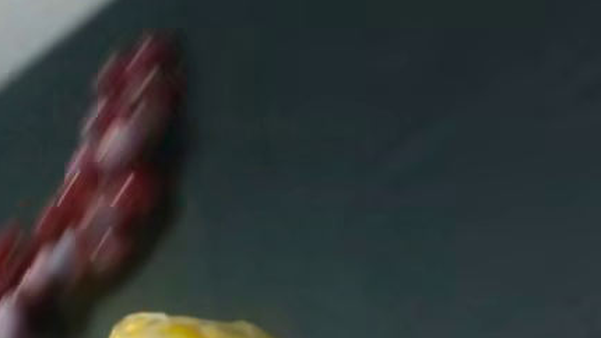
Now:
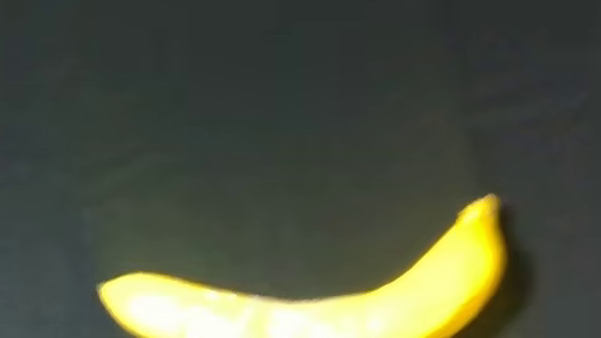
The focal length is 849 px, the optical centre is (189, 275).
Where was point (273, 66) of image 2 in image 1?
out of view
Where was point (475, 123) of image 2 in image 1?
out of view
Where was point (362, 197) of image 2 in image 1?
out of view
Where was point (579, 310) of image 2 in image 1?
out of view
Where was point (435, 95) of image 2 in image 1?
out of view
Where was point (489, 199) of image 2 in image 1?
out of view
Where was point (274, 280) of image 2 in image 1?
out of view
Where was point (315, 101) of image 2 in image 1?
out of view
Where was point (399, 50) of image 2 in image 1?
out of view
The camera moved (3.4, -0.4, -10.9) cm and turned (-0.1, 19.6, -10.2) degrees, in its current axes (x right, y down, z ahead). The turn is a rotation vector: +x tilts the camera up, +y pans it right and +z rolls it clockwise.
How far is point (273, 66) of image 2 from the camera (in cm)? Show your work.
Match in image 1: out of view, so can't triangulate
Depth: about 44.7 cm
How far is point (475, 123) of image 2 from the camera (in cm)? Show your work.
Match in image 1: out of view, so can't triangulate
Depth: about 40.3 cm
